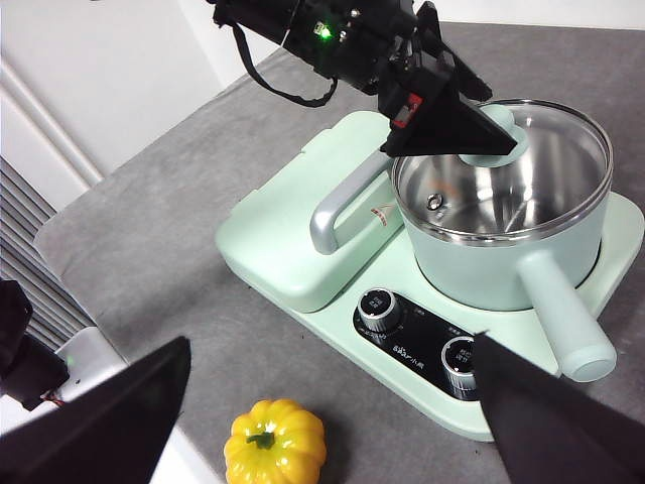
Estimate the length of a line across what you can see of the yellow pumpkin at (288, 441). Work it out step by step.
Actual size ≈ 7.9 cm
Endpoints: (227, 441), (324, 441)
Size in pixels = 324 - 227 = 97 px
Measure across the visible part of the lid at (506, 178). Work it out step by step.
Actual size ≈ 14.8 cm
Endpoints: (421, 228), (597, 126)
Size in pixels = sqrt((597 - 421)^2 + (228 - 126)^2) = 203 px
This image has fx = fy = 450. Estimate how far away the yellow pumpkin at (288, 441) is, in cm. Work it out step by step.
Depth = focal length * actual size / size in pixels = 450 * 7.9 / 97 = 36.6 cm
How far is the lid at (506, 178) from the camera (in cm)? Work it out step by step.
Depth = focal length * actual size / size in pixels = 450 * 14.8 / 203 = 32.8 cm
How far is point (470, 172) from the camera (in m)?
0.362
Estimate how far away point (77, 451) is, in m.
0.076
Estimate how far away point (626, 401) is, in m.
0.344
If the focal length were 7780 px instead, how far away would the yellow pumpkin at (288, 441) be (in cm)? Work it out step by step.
Depth = focal length * actual size / size in pixels = 7780 * 7.9 / 97 = 633.6 cm
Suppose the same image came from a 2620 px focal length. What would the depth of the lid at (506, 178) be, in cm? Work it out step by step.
Depth = focal length * actual size / size in pixels = 2620 * 14.8 / 203 = 191.0 cm
